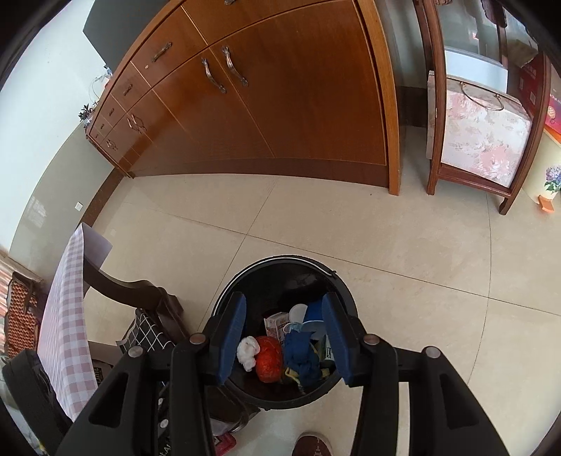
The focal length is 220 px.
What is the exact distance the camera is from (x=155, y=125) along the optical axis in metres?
0.80

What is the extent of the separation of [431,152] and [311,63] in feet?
1.28

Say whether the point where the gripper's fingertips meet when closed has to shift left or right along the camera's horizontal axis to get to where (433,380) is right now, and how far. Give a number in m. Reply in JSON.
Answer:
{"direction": "right", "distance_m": 0.053}

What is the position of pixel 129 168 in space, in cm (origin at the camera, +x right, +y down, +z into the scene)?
(-146.7, -70.0, 158.8)

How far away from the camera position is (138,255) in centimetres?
100.5

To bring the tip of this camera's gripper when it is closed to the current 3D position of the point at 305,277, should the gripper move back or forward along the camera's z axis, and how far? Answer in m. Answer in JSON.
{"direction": "forward", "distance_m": 0.259}

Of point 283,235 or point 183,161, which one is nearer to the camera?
point 283,235

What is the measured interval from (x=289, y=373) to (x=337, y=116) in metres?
0.58

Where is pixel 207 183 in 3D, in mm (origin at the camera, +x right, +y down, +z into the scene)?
(-385, -300, 1033)

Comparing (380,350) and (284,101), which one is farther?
(284,101)

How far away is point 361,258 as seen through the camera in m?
0.55

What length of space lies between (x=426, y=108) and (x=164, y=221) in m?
1.37

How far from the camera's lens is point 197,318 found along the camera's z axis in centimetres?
65.9

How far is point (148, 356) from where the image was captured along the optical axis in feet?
0.22

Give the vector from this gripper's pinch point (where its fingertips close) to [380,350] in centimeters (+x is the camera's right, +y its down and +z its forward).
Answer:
(3.7, 0.6, -6.0)

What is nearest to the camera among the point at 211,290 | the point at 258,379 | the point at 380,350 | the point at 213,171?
the point at 380,350

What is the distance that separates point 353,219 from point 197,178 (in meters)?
0.89

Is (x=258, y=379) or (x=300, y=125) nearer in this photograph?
(x=258, y=379)

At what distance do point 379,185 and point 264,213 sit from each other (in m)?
0.41

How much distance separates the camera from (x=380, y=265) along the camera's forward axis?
524mm

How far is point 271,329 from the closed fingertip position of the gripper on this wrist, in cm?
35.6

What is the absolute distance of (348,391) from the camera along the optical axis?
40.0 centimetres

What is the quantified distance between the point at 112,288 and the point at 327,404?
66.0 centimetres

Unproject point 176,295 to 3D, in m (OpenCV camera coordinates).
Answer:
(-0.414, 0.210, 0.747)

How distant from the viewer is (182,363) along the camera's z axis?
62mm

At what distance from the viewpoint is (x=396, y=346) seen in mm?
412

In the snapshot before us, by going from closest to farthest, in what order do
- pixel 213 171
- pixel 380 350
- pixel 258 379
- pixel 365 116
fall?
pixel 380 350, pixel 258 379, pixel 365 116, pixel 213 171
